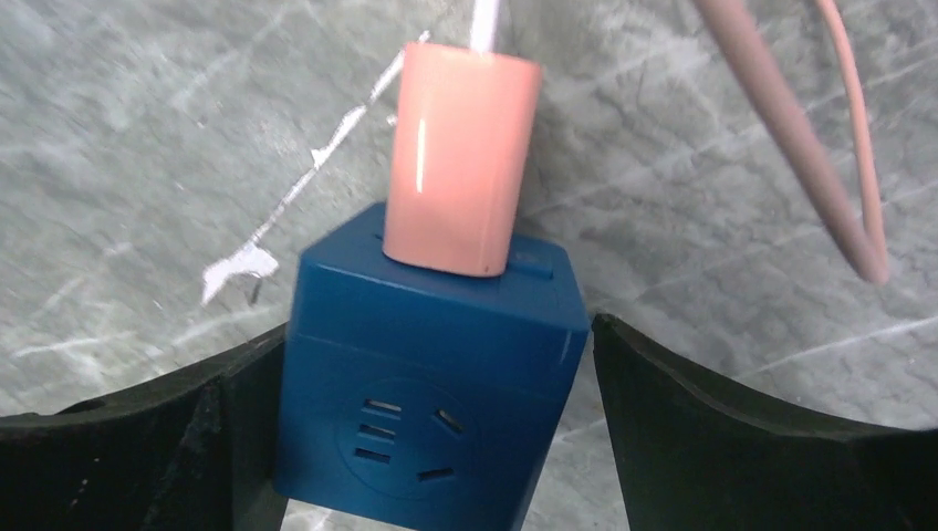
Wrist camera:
Q: By how much, and which way, is the blue cube socket off to the side of the gripper? [centimetres] Digits only. Positive means left.
A: 0.4
Q: Where does the pink plug sit laterally compared with the fingertips? [centimetres] Digits only. Count left as positive.
A: -0.3
Q: The blue cube socket — depth? [centimetres] Digits only.
A: 9.3
